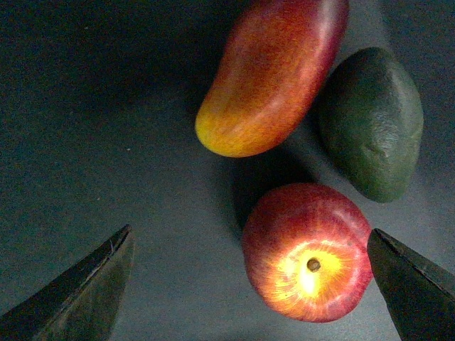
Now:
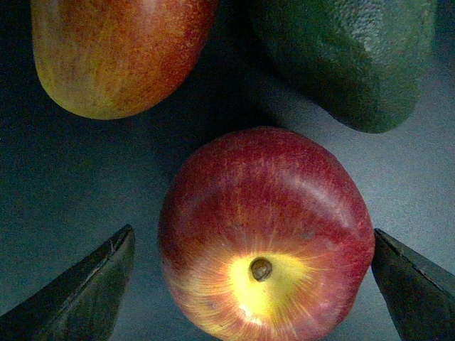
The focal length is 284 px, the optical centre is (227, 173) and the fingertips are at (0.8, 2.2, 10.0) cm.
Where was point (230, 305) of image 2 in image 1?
[295, 282]
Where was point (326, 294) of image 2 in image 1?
[351, 285]
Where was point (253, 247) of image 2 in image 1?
[320, 245]
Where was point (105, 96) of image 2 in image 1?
[240, 144]
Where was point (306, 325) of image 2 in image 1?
[335, 305]
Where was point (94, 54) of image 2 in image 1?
[249, 123]
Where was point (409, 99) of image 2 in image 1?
[402, 186]
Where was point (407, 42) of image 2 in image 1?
[406, 157]
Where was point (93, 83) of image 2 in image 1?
[239, 136]
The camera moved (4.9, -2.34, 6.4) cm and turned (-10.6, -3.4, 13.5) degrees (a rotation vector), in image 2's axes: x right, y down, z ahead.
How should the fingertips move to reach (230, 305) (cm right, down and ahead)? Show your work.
Match in image 1: (295, 282)
Lens distortion: small
Corrected for the turn = (295, 282) rotated by (10.6, 3.4, -13.5) degrees = (326, 207)
Shift in y = 207 - 305 = -98 px
Pixels from centre = 207 - 173 = 34 px
Depth = (focal length * move down - pixels from centre * move ahead) / shift = (284 * (-2.34) - 34 * 6.4) / (-98) = (-664.56 - 217.6) / (-98) = -882.16 / (-98) = 9.0 cm
Right of the camera = (x - centre x) * depth / focal length = (230 - 227) * 9.0 / 284 = 0.1 cm
Down from the camera = (y - centre y) * depth / focal length = (305 - 173) * 9.0 / 284 = 4.2 cm
Offset = (right, down, depth) - fingertips = (0.1, 4.2, 9.0) - (0.8, 2.2, 10.0) = (-0.7, 2.0, -1.0) cm
If I closed now, would that point be between the fingertips? maybe
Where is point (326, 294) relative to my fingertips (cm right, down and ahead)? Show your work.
Match in image 1: (351, 285)
Lens distortion: small
Corrected for the turn = (351, 285) rotated by (10.6, 3.4, -13.5) degrees = (382, 198)
Shift in y = 198 - 294 = -96 px
Pixels from centre = 198 - 173 = 25 px
Depth = (focal length * move down - pixels from centre * move ahead) / shift = (284 * (-2.34) - 25 * 6.4) / (-96) = (-664.56 - 160) / (-96) = -824.56 / (-96) = 8.6 cm
Right of the camera = (x - centre x) * depth / focal length = (326 - 227) * 8.6 / 284 = 3.0 cm
Down from the camera = (y - centre y) * depth / focal length = (294 - 173) * 8.6 / 284 = 3.7 cm
Offset = (right, down, depth) - fingertips = (3.0, 3.7, 8.6) - (0.8, 2.2, 10.0) = (2.2, 1.5, -1.4) cm
If I closed now, would that point be between the fingertips? maybe
